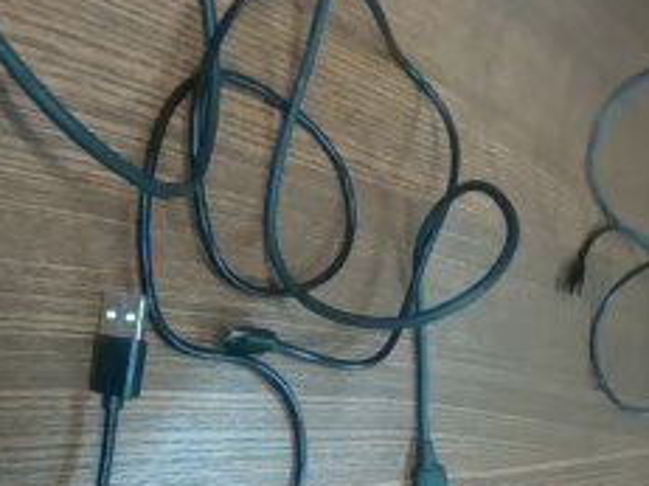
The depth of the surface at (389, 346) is 37 centimetres.
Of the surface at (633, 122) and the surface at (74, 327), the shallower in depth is the surface at (74, 327).
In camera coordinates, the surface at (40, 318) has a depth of 24 centimetres.
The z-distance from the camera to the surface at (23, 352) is 23 centimetres.
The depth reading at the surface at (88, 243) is 25 centimetres.
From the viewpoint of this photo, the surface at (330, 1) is 33 centimetres away.
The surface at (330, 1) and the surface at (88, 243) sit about 13 centimetres from each other.
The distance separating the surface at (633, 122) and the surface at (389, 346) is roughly 30 centimetres.
